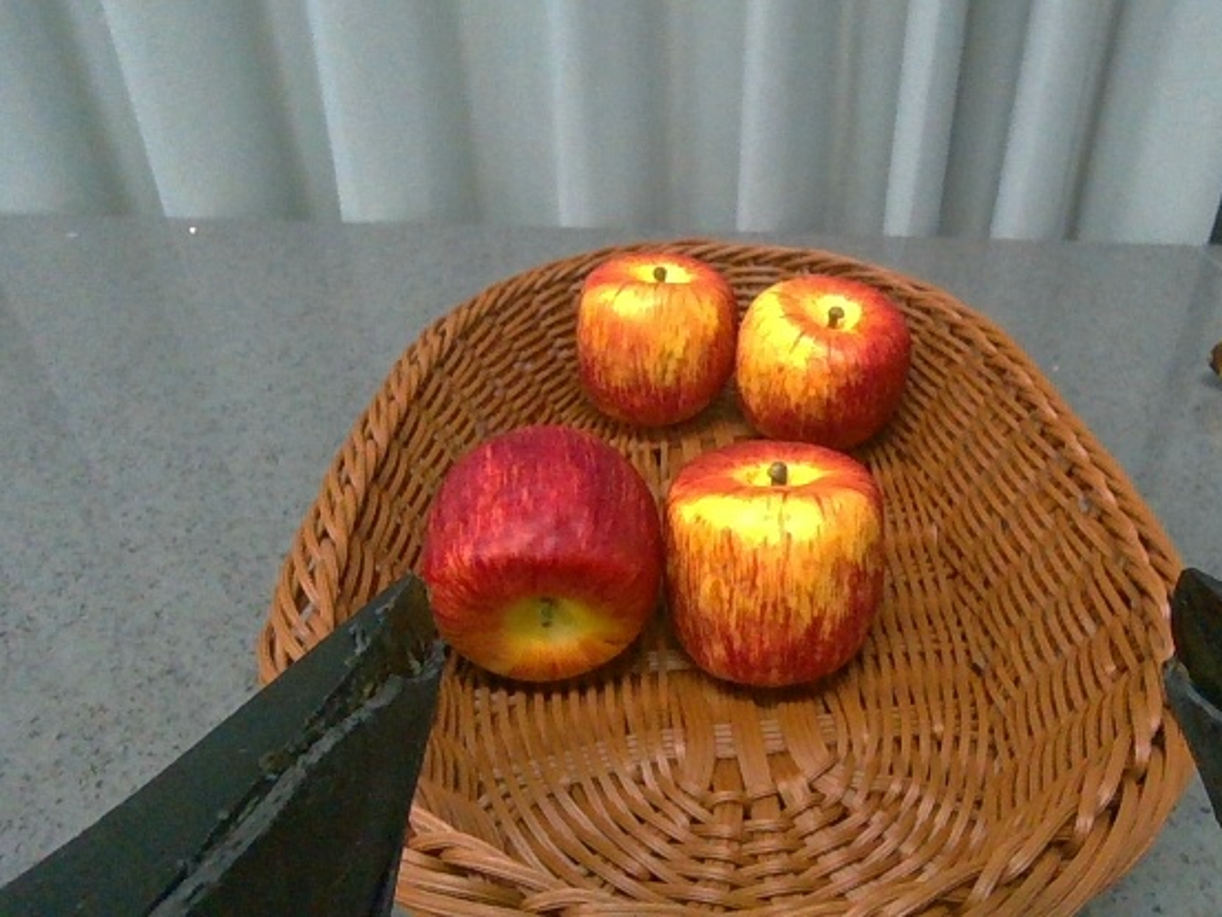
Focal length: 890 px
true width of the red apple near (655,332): 65 millimetres
